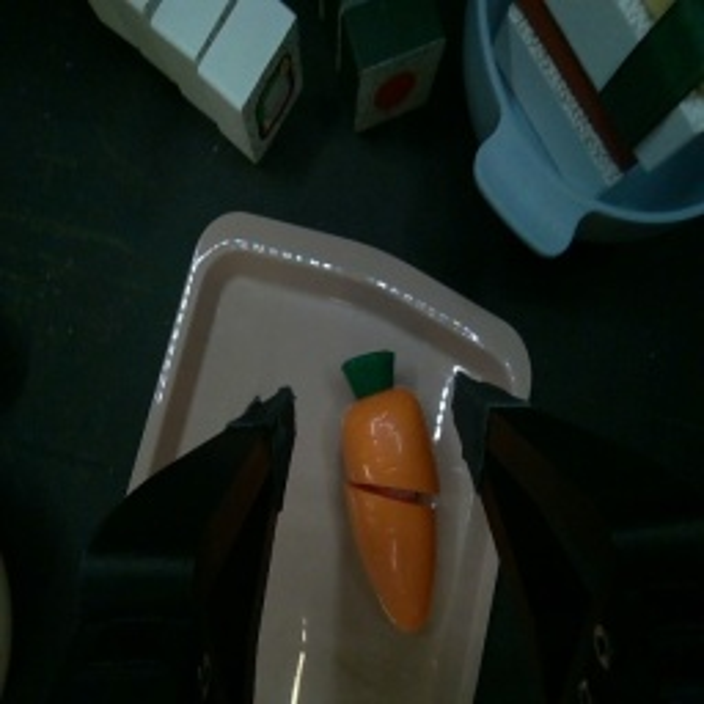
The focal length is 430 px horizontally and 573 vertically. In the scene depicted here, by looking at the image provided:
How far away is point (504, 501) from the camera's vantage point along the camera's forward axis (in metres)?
0.117

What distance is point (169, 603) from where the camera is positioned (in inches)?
2.77

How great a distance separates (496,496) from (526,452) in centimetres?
2.5

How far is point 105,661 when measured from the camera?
67 millimetres

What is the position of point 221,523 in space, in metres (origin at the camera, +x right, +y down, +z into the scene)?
(-0.025, 0.024, 0.081)

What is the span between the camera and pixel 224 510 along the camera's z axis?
83mm

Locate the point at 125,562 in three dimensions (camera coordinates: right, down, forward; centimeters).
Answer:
(-3.8, 2.6, 7.1)

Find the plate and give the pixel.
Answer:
(312,441)

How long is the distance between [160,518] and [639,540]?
8.3 centimetres

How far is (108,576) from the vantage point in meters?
0.071

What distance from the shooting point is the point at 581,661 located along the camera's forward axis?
81 mm

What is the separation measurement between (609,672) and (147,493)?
8.7 cm

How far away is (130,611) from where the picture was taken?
7.0cm

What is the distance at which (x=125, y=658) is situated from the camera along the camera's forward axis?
6.8 cm
